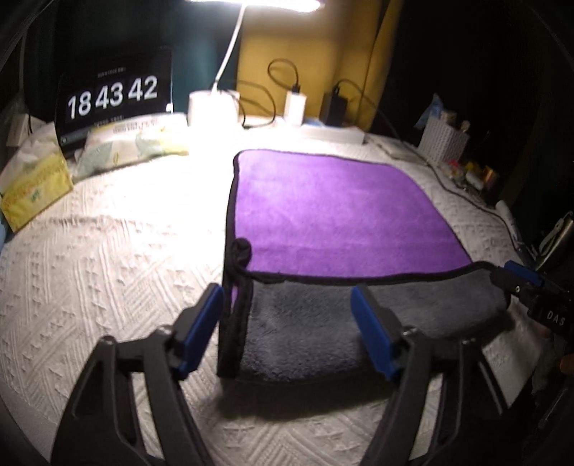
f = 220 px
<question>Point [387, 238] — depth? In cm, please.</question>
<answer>21.9 centimeters</answer>
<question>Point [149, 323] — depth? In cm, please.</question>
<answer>12.2 centimeters</answer>
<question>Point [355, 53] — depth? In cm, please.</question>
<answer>32.5 centimeters</answer>
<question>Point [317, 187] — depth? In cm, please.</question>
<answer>26.5 centimeters</answer>
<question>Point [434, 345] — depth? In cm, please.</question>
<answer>6.2 centimeters</answer>
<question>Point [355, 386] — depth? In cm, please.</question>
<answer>11.6 centimeters</answer>
